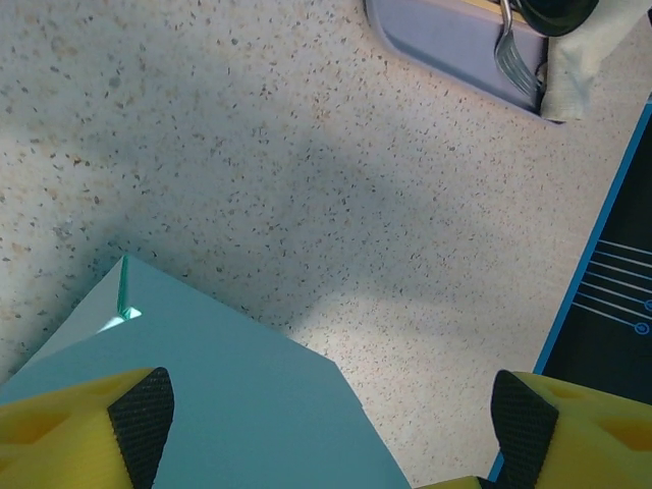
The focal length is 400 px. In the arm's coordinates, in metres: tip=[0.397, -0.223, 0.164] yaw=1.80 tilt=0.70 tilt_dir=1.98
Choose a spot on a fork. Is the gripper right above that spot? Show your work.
Fork: at (514, 56)
Where the gripper would land: (145, 232)
Gap right in the image ~ 0.311 m
Gap up in the image ~ 0.097 m
Image right, in the arm's axes = (cos(yaw), sin(yaw)) = (cos(1.80), sin(1.80)) = (-0.227, 0.974)
Image up, in the arm's axes = (-sin(yaw), cos(yaw)) = (-0.974, -0.227)
Move = gap right * image right + gap up * image up = 0.311 * (-0.227, 0.974) + 0.097 * (-0.974, -0.227) = (-0.165, 0.281) m
Goal = tip + move = (0.397, -0.223) + (-0.165, 0.281) = (0.232, 0.058) m
Distance to move = sqrt((-0.165)**2 + 0.281**2) = 0.326 m
Lined up (within 0.02 m)? 0.326 >= 0.02, so no
